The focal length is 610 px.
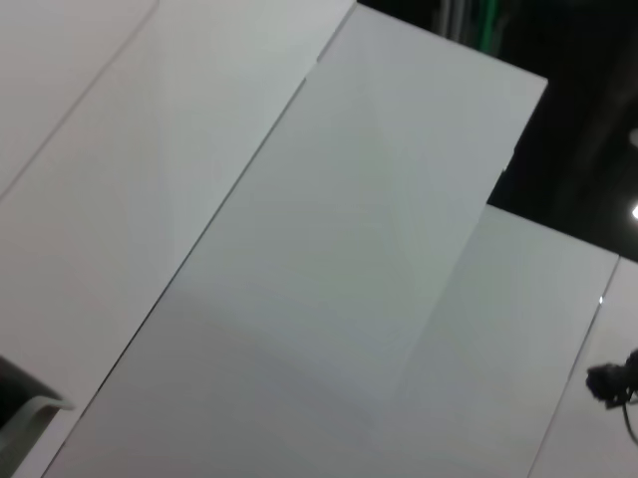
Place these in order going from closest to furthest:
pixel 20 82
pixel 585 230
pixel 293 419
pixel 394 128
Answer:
pixel 20 82
pixel 293 419
pixel 394 128
pixel 585 230

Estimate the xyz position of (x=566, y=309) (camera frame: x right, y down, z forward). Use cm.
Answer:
(67.1, 17.7, 161.6)

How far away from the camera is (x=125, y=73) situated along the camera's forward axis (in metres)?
0.712

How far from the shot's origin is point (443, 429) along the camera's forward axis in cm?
152.9

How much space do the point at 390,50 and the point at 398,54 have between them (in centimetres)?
1.7

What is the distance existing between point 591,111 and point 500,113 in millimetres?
2463

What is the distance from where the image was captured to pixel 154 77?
0.759 m

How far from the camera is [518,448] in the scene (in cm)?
150.3

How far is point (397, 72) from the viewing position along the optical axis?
1119 mm

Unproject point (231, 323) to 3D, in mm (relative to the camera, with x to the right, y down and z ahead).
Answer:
(-128, 129, 965)

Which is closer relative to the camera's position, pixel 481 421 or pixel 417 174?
pixel 417 174

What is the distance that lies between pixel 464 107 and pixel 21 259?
2.514 feet

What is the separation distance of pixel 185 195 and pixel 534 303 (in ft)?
3.532

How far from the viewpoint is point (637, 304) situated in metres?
1.604

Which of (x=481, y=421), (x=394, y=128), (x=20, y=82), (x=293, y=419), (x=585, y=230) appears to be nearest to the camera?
(x=20, y=82)

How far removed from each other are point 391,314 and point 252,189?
318mm

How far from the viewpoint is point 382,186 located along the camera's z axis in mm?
1041

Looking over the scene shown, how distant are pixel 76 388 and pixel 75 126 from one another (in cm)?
39.8

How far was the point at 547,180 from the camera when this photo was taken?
3635 millimetres

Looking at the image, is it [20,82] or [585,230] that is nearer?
[20,82]

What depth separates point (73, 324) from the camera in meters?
0.806

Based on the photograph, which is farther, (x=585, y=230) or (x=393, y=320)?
(x=585, y=230)

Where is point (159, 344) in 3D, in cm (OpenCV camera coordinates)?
(-24.0, 16.0, 95.5)
